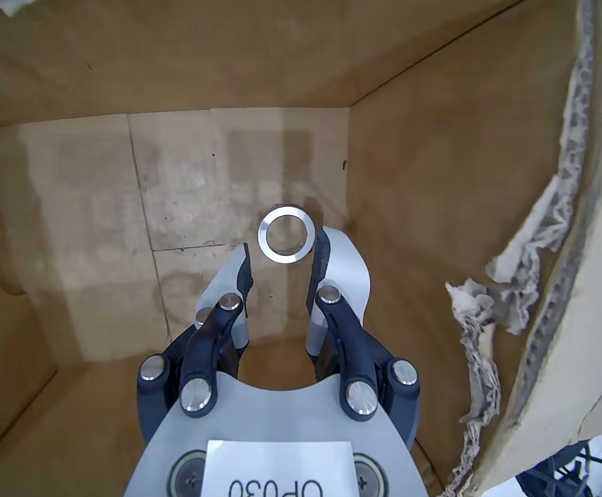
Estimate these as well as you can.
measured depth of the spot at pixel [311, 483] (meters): 0.06
